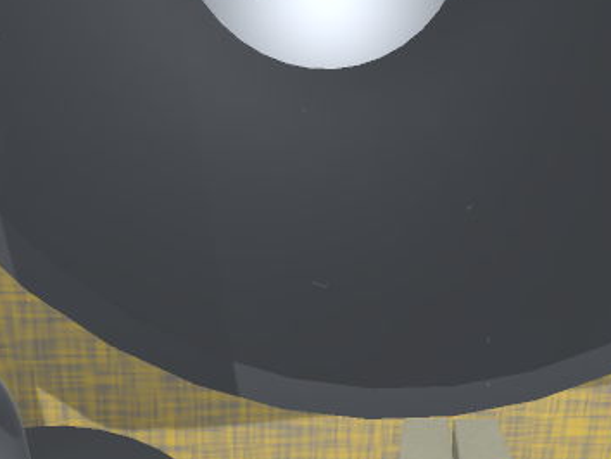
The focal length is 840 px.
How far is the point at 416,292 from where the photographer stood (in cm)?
8.5

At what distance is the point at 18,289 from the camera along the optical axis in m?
0.181

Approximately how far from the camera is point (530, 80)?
0.117 m

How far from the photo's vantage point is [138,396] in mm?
190

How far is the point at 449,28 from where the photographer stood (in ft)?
0.503

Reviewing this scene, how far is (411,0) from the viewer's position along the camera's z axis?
0.534ft

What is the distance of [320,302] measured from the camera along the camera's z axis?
0.269 feet

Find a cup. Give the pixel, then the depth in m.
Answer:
[385,107], 0.140 m

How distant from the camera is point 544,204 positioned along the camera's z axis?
93mm
